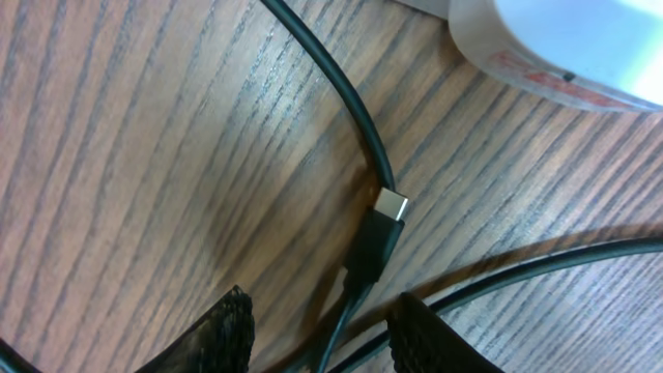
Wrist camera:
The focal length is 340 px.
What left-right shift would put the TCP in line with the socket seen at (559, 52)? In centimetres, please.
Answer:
right by 3.6 centimetres
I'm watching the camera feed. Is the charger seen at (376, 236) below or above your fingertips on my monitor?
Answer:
above
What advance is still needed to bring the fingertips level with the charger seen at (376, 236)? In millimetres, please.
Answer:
13 millimetres
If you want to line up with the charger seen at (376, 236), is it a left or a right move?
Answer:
right
